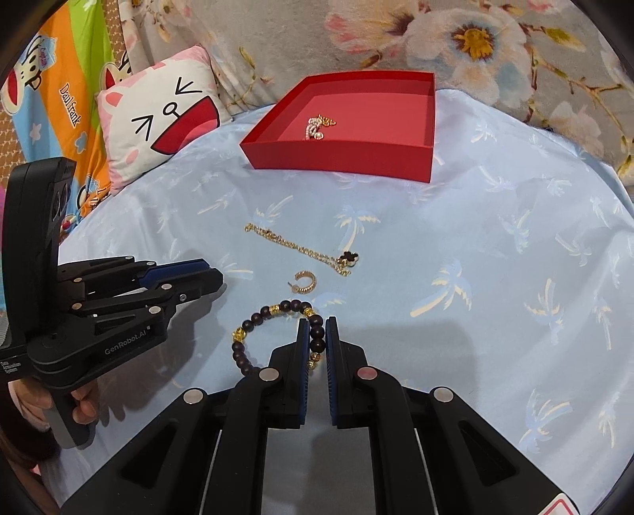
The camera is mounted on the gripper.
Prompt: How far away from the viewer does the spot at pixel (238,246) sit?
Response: Roughly 22.0 centimetres from the viewpoint.

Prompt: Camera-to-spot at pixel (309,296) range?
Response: Approximately 17.2 centimetres.

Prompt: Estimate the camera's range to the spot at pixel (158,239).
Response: Somewhere near 26.0 centimetres.

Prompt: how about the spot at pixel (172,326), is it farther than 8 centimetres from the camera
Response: yes

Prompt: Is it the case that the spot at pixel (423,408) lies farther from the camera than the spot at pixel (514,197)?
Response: no

